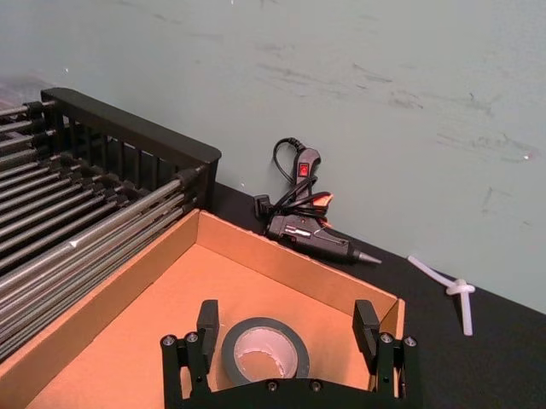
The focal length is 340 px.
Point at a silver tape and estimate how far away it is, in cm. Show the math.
Position in the image: (264, 348)
Edges: (222, 354), (303, 344)
Size in pixels = √((303 - 222)² + (354 - 344)²) = 82 px
True size ≈ 5.5 cm
Distance from the camera = focal length · true size / size in pixels = 340 · 5.5 / 82 = 22.8 cm
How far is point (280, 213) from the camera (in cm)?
35.2
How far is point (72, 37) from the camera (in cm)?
43.7
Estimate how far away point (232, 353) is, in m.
0.213
